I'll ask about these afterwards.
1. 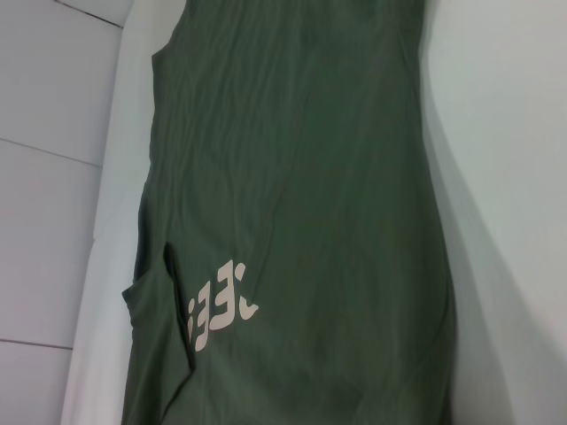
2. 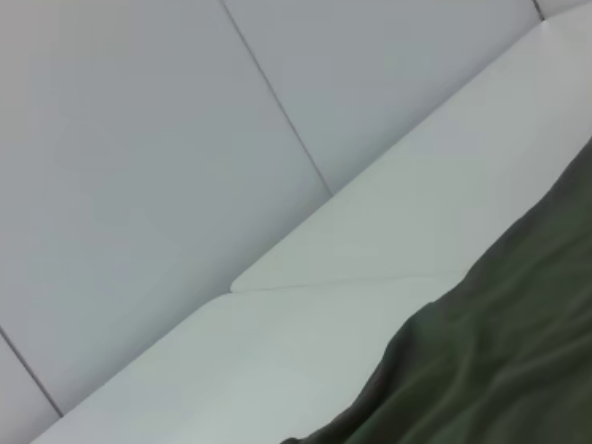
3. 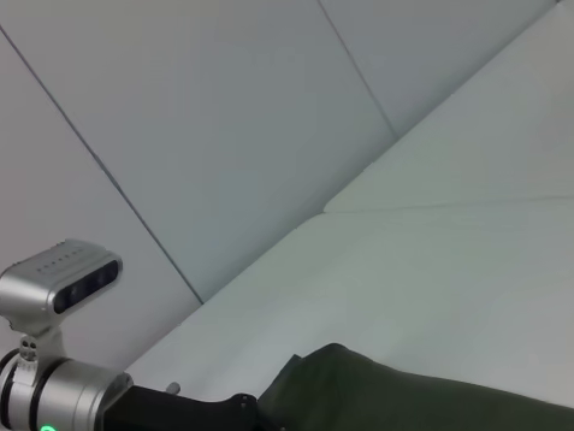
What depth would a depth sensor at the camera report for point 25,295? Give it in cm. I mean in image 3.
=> 47.8
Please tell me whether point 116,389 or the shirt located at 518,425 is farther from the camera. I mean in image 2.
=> point 116,389
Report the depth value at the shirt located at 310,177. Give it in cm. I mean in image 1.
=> 34.0
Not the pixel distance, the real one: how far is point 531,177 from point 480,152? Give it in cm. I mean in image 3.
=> 14.5
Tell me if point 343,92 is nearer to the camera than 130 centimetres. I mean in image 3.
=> yes
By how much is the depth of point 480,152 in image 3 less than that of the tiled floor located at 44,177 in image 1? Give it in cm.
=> 24.2
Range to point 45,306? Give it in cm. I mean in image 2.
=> 89.6
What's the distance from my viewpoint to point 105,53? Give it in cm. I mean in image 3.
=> 89.9
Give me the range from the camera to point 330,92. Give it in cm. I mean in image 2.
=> 109.1
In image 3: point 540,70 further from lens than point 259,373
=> yes
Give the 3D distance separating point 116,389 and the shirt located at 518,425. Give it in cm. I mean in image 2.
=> 49.3
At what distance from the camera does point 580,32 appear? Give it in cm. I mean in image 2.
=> 111.0
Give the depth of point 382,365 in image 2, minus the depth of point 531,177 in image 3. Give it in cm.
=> -11.8
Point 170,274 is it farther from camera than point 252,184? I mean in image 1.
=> yes
